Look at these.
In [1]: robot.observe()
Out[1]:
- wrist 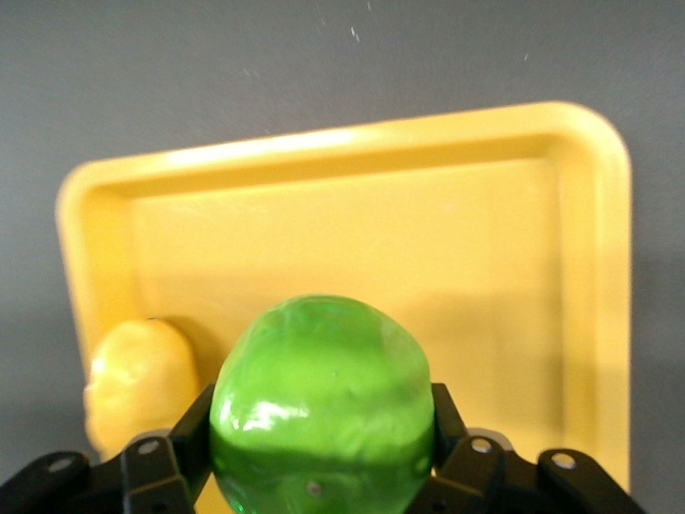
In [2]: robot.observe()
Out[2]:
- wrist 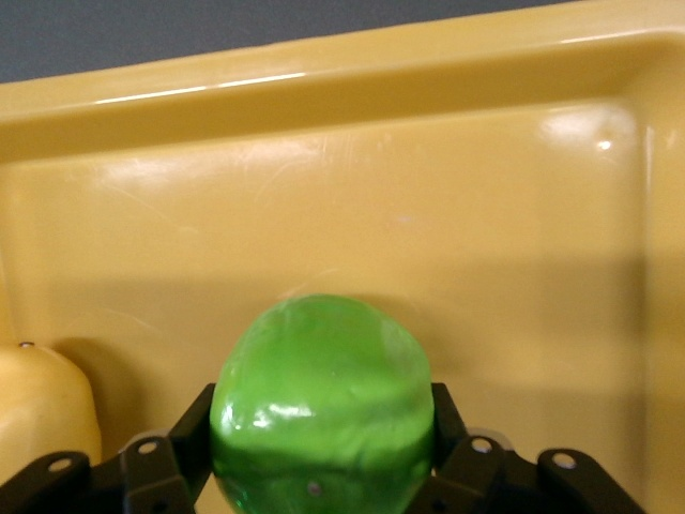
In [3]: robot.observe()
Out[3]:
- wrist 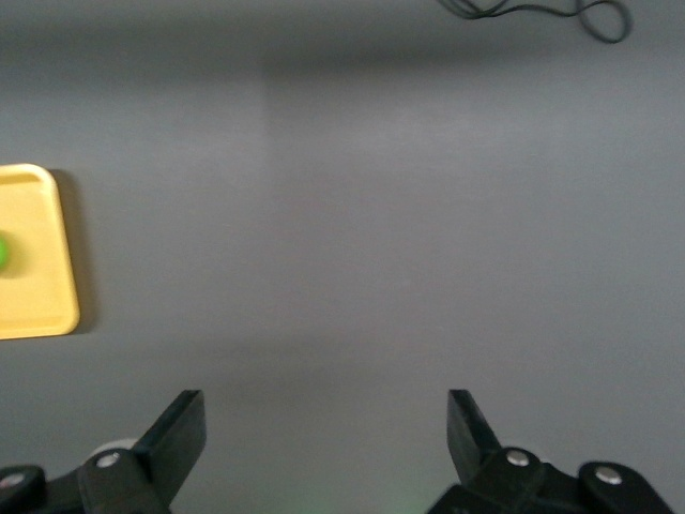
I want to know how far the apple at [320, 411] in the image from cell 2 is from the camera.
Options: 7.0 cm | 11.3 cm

11.3 cm

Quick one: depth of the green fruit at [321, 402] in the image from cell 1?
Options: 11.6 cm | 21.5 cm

11.6 cm

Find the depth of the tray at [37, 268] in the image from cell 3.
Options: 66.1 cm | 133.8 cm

66.1 cm

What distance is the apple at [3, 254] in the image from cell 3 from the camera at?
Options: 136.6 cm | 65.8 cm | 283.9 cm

65.8 cm

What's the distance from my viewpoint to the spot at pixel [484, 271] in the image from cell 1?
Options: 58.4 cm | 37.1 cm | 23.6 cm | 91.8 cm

23.6 cm

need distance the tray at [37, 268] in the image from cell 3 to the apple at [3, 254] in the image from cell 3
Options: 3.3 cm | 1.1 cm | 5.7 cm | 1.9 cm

5.7 cm

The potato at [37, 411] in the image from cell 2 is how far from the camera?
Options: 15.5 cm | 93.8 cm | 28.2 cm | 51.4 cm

15.5 cm

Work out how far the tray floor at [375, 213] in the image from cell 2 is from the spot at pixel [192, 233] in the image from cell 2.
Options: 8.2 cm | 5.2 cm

8.2 cm

